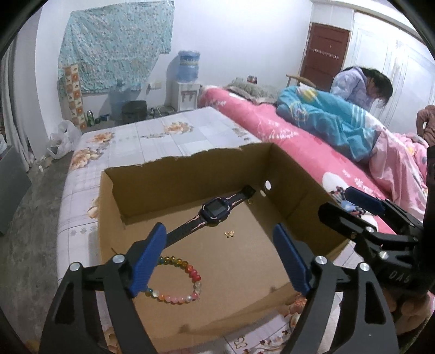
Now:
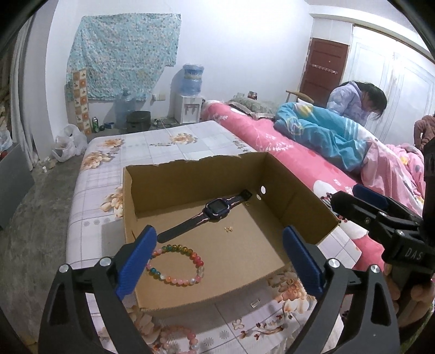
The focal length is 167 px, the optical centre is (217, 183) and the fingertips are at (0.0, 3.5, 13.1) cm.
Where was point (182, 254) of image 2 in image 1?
[176, 267]
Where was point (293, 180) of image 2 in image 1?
[300, 172]
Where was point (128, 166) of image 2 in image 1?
[108, 169]
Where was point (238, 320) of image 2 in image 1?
[240, 338]
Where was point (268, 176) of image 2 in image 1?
[273, 169]
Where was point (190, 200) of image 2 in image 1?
[185, 200]
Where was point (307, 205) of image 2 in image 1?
[316, 202]
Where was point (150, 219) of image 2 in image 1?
[140, 226]
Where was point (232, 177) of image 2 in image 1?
[231, 172]
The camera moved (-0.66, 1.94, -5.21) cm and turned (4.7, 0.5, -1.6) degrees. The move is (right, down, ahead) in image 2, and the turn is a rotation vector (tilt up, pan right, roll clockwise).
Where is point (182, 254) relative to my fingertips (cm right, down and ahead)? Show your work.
In image 1: (176, 267)
Lens distortion: too large to triangulate
Depth ~ 26.1 cm
Right of the camera ~ -6.0 cm
Down from the camera ~ 12.0 cm
Offset = (right, down, depth) - fingertips = (-6.0, 12.0, 26.1) - (0.0, 3.5, 13.1) = (-6.0, 8.5, 13.0) cm
Between the fingers? no
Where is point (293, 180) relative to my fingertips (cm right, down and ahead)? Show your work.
In image 1: (300, 172)
Lens distortion: small
Corrected for the turn = (300, 172) rotated by (-4.7, -0.5, 1.6) degrees = (298, 188)
Parallax in y = 188 - 180 = 8 px, too small to triangulate
Depth ~ 30.3 cm
Right of the camera ~ 14.8 cm
Down from the camera ~ -0.7 cm
Offset = (right, down, depth) - fingertips = (14.8, -0.7, 30.3) - (0.0, 3.5, 13.1) = (14.8, -4.2, 17.2) cm
Between the fingers? no
